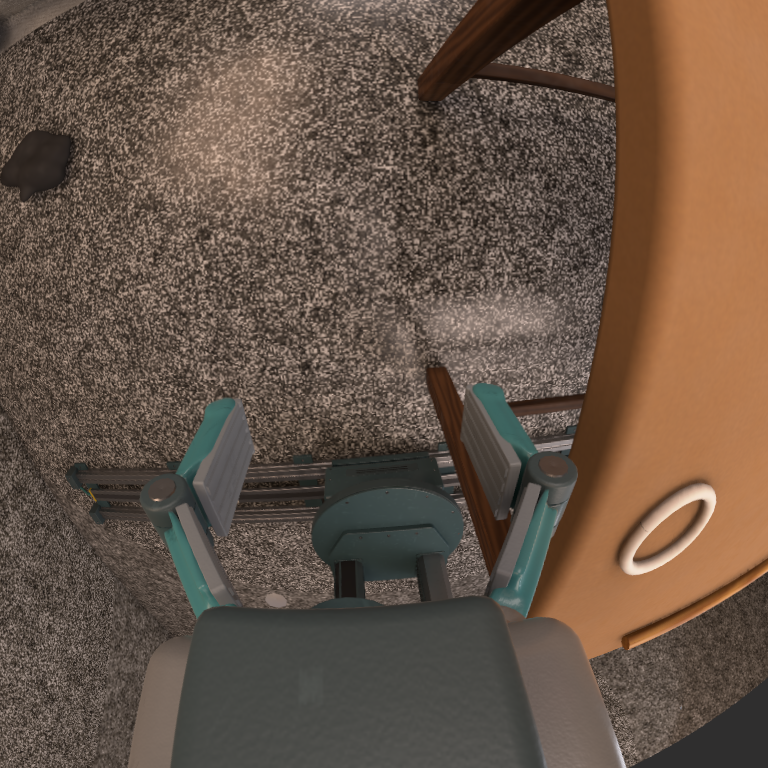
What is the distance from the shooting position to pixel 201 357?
0.962 metres

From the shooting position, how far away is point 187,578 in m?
0.075

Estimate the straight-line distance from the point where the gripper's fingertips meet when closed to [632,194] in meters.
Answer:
0.161

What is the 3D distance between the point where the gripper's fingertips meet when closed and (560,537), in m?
0.199

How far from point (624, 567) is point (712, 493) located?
0.286 feet

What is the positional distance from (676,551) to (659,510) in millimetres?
89

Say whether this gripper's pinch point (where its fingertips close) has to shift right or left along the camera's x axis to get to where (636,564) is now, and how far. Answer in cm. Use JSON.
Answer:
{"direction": "right", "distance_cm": 21.2}

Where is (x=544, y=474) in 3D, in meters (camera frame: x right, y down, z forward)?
(0.042, 0.024, 0.094)

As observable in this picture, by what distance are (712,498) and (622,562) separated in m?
0.084

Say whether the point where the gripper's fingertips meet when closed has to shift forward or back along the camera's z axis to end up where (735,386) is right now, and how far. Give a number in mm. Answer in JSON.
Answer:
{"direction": "forward", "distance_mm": 31}

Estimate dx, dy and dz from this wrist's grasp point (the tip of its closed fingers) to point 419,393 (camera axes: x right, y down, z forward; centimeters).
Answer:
(10.9, 1.1, 93.8)

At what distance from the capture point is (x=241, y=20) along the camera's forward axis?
54.8cm

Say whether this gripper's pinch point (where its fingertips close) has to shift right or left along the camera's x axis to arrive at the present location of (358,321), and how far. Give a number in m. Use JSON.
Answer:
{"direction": "left", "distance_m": 0.054}

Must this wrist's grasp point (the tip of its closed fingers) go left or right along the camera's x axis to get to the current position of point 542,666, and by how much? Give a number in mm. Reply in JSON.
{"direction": "right", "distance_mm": 32}

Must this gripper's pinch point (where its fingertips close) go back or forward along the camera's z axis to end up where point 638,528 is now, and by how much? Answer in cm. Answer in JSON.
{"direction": "forward", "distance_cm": 7.8}

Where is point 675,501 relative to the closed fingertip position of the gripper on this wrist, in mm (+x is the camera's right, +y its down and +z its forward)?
(206, 63, 64)

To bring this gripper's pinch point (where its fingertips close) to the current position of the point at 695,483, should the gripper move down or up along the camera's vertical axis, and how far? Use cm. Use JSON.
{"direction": "down", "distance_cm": 5.5}

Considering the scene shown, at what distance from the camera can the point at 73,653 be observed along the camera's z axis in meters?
1.002

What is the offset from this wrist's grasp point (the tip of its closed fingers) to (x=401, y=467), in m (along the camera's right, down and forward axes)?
(0.059, 0.217, 0.926)

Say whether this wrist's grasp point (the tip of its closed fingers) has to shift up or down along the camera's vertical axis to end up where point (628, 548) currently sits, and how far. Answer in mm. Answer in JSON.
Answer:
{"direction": "down", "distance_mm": 101}
